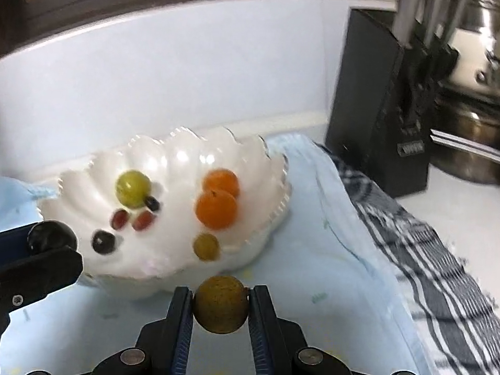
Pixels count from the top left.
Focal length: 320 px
Prompt: Were the wrist camera rolled upside down about its lens axis, would the small brownish-yellow fruit at (219, 305) show up to the right or left of the green fruit at (132, 186)?
(A) right (B) left
Response: B

Prompt: Is `depth(the green fruit at (132, 186)) - depth(the small brownish-yellow fruit at (219, 305))` negative or positive?
(A) negative (B) positive
Response: B

Prompt: From the camera's view, which way should the green fruit at (132, 186) be slid if it is meant to get closer to the small brownish-yellow fruit at (219, 305) sideways: right or left?
(A) left (B) right
Response: B

Prompt: Would a line sliding down from the top of the photo reach the green fruit at (132, 186) before the small brownish-yellow fruit at (219, 305)?
(A) yes (B) no
Response: A

Prompt: Stretching a string straight from the camera to each, which of the green fruit at (132, 186) or the small brownish-yellow fruit at (219, 305) needs more string?
(A) the green fruit (B) the small brownish-yellow fruit
Response: A

